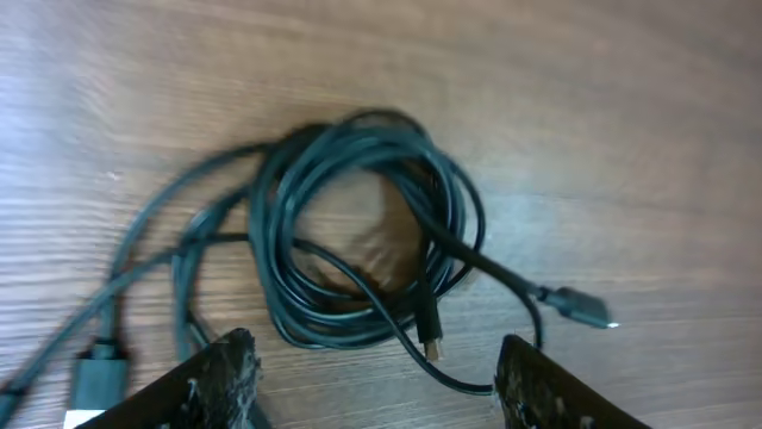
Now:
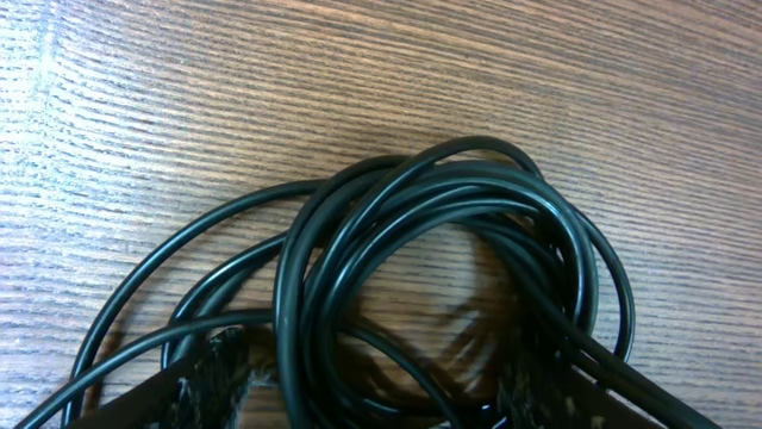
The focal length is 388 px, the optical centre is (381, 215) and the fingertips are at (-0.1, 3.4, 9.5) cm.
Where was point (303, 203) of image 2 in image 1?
[254, 157]
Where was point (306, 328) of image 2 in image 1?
[272, 237]
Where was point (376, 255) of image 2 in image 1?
[315, 187]
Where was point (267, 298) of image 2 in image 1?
[240, 228]
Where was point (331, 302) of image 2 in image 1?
[289, 218]
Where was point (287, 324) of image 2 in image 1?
[260, 234]
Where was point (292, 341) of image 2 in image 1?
[264, 245]
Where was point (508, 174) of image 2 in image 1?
[401, 132]
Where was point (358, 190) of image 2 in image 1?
[299, 145]
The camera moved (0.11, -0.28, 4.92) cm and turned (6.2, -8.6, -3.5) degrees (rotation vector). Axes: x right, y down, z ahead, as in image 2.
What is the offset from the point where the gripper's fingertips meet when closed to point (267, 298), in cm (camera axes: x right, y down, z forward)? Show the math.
In image 1: (240, 228)
Lens distortion: small
Without the rotation = (240, 228) rotated by (-6.2, 8.6, 3.5) degrees = (300, 262)
Shift in y = 262 - 298 = -36 px
Pixels from centre = 262 - 215 = 47 px
Depth = (focal length × move down - pixels from centre × move ahead) / shift = (388 × (-0.28) - 47 × 4.92) / (-36) = (-108.64 - 231.24) / (-36) = -339.88 / (-36) = 9.4 cm
Right of the camera = (x - centre x) × depth / focal length = (267 - 381) × 9.4 / 388 = -2.8 cm
Down from the camera = (y - centre y) × depth / focal length = (298 - 215) × 9.4 / 388 = 2.0 cm
Offset = (right, down, depth) - fingertips = (-2.8, 2.0, 9.4) - (-0.1, 3.4, 9.5) = (-2.7, -1.4, -0.1) cm
Would closing now pinch that exact spot? maybe
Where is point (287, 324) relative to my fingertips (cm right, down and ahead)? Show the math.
In image 1: (260, 234)
Lens distortion: small
Without the rotation = (260, 234) rotated by (-6.2, 8.6, 3.5) degrees = (318, 270)
Shift in y = 270 - 324 = -54 px
Pixels from centre = 270 - 215 = 55 px
Depth = (focal length × move down - pixels from centre × move ahead) / shift = (388 × (-0.28) - 55 × 4.92) / (-54) = (-108.64 - 270.6) / (-54) = -379.24 / (-54) = 7.0 cm
Right of the camera = (x - centre x) × depth / focal length = (287 - 381) × 7.0 / 388 = -1.7 cm
Down from the camera = (y - centre y) × depth / focal length = (324 - 215) × 7.0 / 388 = 2.0 cm
Offset = (right, down, depth) - fingertips = (-1.7, 2.0, 7.0) - (-0.1, 3.4, 9.5) = (-1.6, -1.4, -2.5) cm
Would closing now pinch that exact spot? no
